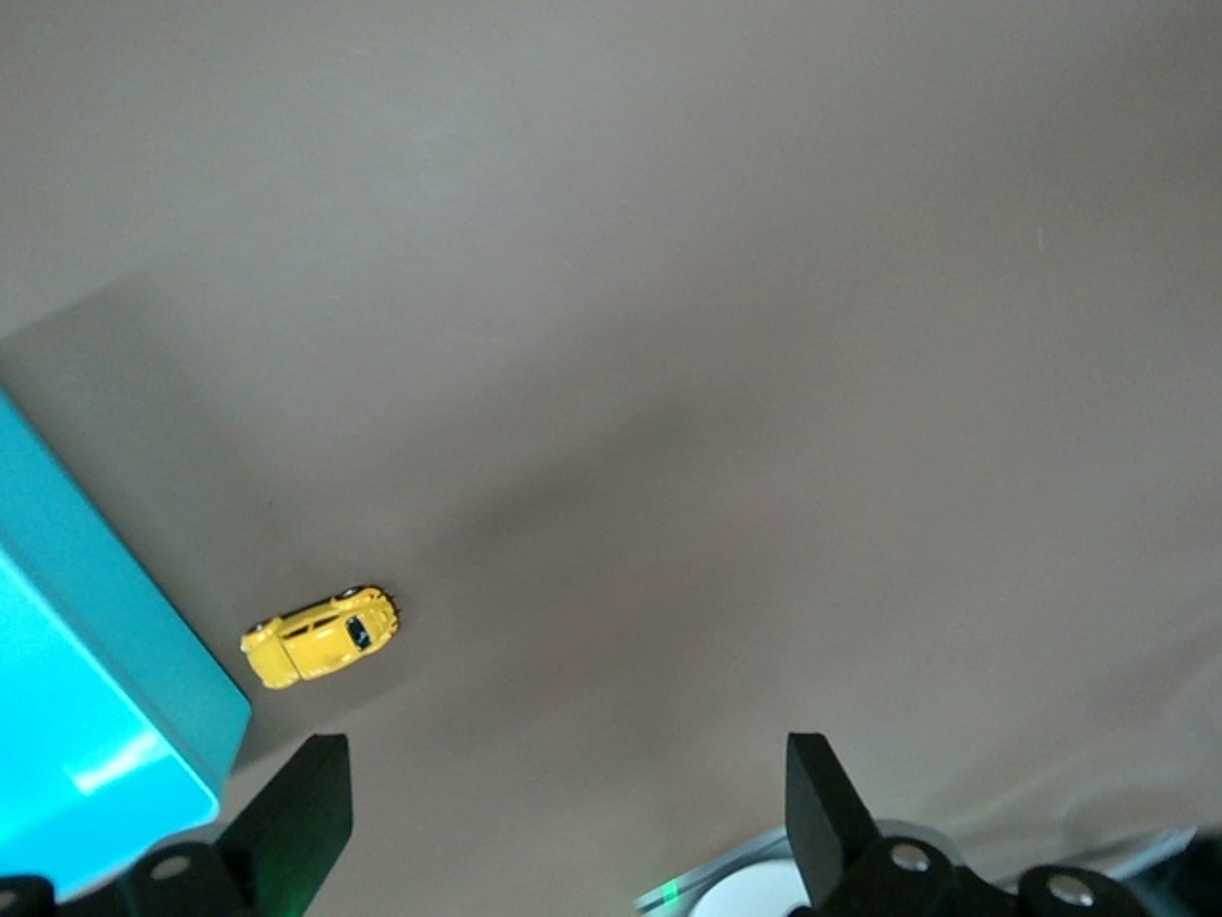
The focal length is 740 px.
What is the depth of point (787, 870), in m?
0.65
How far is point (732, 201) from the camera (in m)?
0.49
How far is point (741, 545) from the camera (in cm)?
56.8
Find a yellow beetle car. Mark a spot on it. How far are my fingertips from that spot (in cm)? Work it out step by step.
Where the fingertips would meet: pixel (570, 746), depth ≈ 16.4 cm
Yellow beetle car: pixel (319, 639), depth ≈ 50.0 cm
Ahead = object depth - fingertip depth = 50.0 - 16.4 = 33.6 cm
Right of the fingertips ≈ -19.1 cm
Down from the fingertips ≈ 5.5 cm
Straight-line distance = √(ahead² + right² + down²) = √(33.6² + (-19.1)² + 5.5²) = 39.0 cm
